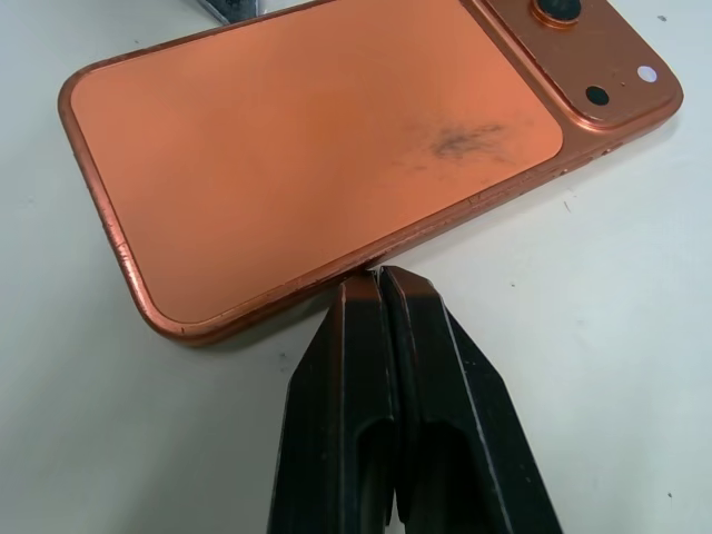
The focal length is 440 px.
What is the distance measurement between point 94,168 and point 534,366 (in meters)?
0.107

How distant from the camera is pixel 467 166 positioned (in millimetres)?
102

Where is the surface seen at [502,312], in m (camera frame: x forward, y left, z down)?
(0.104, -0.036, 0.011)

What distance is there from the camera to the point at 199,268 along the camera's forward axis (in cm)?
8.8

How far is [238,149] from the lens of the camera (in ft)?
0.324

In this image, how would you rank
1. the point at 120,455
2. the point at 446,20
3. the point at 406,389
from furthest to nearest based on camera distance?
the point at 446,20
the point at 120,455
the point at 406,389

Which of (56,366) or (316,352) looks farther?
(56,366)

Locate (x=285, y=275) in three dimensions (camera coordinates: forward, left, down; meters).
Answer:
(0.088, 0.013, 0.002)

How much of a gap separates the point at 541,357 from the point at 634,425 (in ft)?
0.081

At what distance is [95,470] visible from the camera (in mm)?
85

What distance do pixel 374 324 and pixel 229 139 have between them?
0.189 feet

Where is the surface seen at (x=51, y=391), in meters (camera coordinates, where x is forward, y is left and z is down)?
(0.089, 0.061, 0.026)

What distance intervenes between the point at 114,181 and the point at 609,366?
11.9 centimetres

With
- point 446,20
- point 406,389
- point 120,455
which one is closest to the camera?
point 406,389

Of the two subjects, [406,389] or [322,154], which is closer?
[406,389]

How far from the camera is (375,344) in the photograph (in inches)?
2.59

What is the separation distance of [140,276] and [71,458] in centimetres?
3.8

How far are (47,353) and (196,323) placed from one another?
36mm

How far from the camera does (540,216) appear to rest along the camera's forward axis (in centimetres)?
11.5

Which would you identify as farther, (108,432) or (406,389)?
(108,432)

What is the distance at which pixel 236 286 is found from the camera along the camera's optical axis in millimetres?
87

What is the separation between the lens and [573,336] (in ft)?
0.340

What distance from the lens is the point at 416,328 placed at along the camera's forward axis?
68 millimetres
